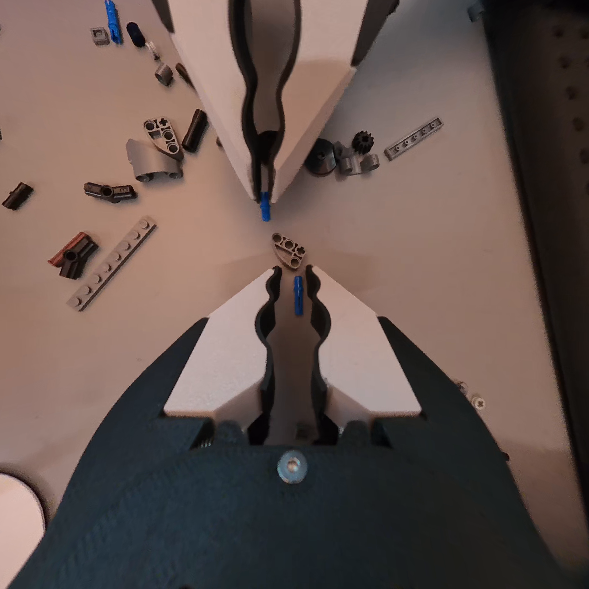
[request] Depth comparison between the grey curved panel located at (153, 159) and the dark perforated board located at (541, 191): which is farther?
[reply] When the grey curved panel located at (153, 159) and the dark perforated board located at (541, 191) are compared by camera distance, the farther is the dark perforated board.
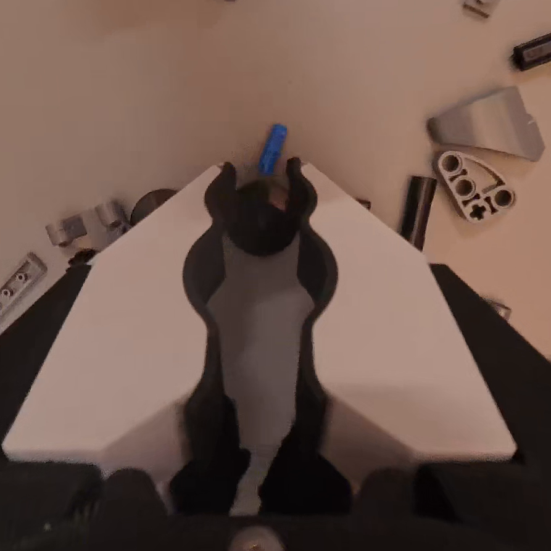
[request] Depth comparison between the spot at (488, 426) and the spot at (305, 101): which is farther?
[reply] When the spot at (488, 426) and the spot at (305, 101) are compared by camera distance, the farther is the spot at (305, 101).
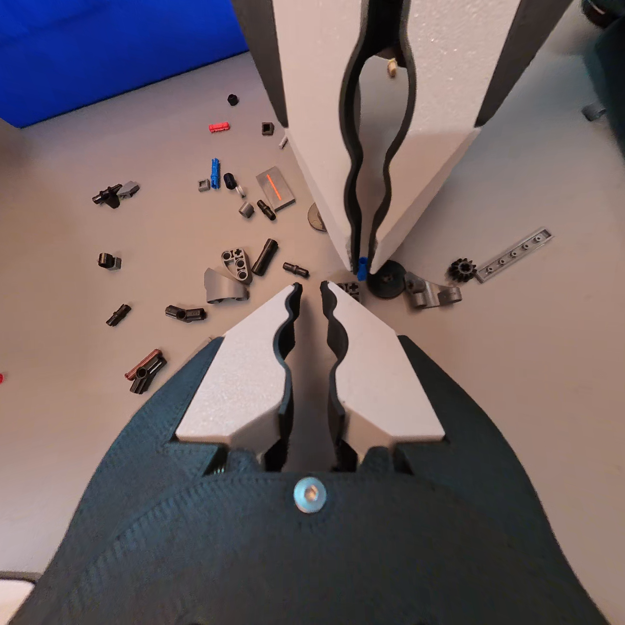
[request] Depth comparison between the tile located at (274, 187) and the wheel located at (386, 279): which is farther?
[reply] When the tile located at (274, 187) and the wheel located at (386, 279) are compared by camera distance, the farther is the tile.
